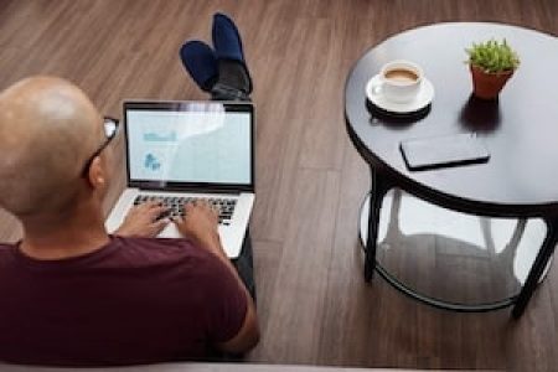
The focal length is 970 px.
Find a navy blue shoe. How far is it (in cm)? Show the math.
Pixel: (231, 50)
Edge pixels: (217, 13), (248, 93)
Span in the image = √((248 − 217)² + (93 − 13)²) = 86 px
True span ≈ 27.1 cm
Depth = focal length × true span / span in the image = 970 × 27.1 / 86 = 305.7 cm
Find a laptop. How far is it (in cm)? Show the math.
Pixel: (190, 163)
Edge pixels: (123, 123), (253, 199)
Span in the image = √((253 − 123)² + (199 − 123)²) = 151 px
True span ≈ 34.7 cm
Depth = focal length × true span / span in the image = 970 × 34.7 / 151 = 222.9 cm
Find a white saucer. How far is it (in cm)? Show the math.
Pixel: (401, 107)
Edge pixels: (366, 96), (433, 98)
Span in the image = √((433 − 366)² + (98 − 96)²) = 67 px
True span ≈ 15.2 cm
Depth = focal length × true span / span in the image = 970 × 15.2 / 67 = 220.1 cm
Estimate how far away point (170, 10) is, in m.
3.533
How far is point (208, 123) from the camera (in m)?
2.218
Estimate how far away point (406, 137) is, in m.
2.148
